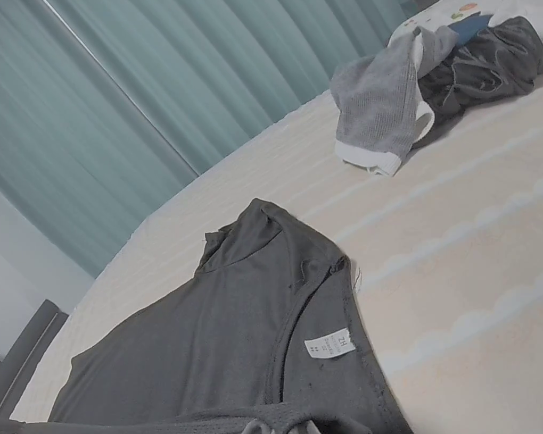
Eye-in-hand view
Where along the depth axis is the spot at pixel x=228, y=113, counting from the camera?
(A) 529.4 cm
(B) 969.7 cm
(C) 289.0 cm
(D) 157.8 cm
D
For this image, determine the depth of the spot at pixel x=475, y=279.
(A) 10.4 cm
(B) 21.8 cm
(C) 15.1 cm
C
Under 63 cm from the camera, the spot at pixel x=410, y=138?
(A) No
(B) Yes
B
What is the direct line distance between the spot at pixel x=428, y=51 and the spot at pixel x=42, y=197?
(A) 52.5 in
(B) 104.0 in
B
